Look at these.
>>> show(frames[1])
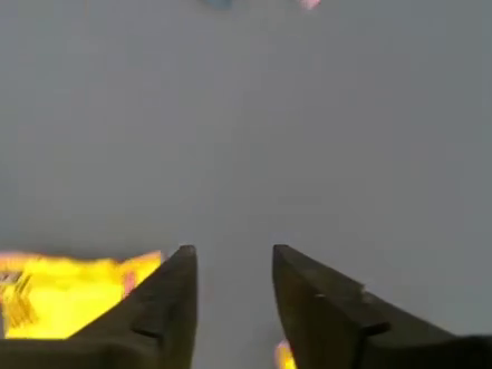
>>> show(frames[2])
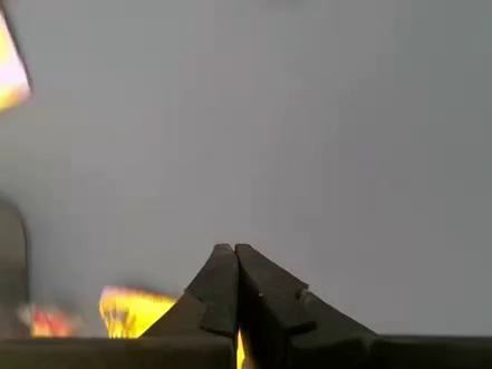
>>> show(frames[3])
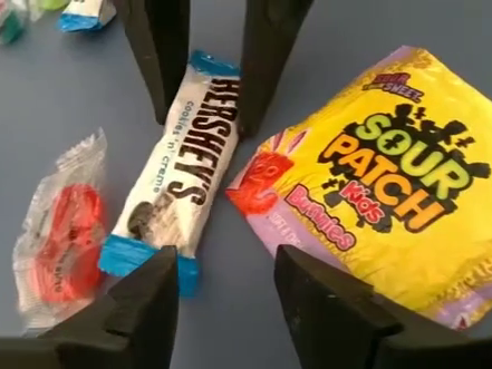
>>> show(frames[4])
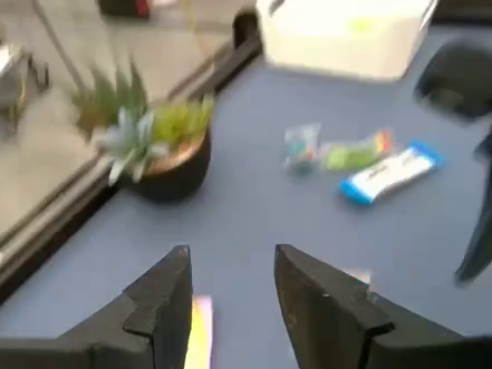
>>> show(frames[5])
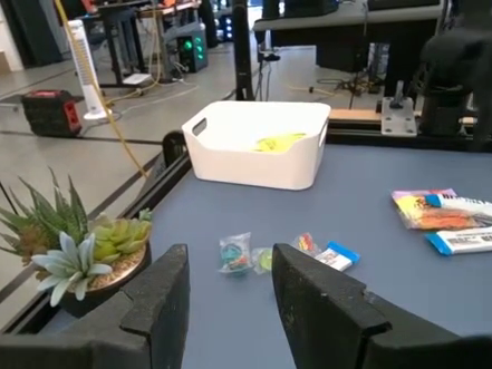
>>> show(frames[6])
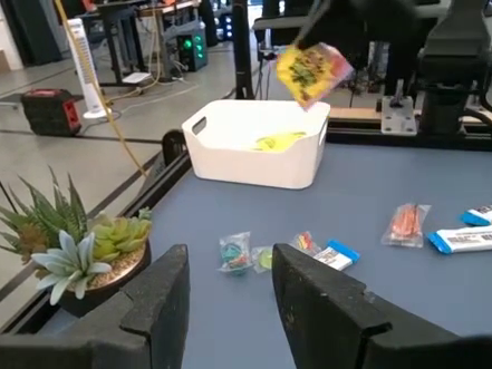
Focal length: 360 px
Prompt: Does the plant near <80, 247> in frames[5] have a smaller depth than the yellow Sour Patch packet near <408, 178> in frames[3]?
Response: No.

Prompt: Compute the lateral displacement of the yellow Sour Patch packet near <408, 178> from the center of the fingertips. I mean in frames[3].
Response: Right by 1.7 inches.

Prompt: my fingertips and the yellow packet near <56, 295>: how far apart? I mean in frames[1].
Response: 3.8 inches.

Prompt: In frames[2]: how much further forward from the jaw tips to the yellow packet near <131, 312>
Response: 2.3 inches.

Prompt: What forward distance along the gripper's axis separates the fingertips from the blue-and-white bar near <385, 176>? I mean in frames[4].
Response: 7.9 inches.

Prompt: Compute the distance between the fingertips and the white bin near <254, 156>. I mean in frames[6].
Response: 15.3 inches.

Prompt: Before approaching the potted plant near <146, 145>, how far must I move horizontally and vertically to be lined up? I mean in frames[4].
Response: Left by 2.0 inches, up by 0.1 inches.

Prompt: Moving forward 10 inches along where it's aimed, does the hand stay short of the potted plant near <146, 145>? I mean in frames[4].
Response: No.

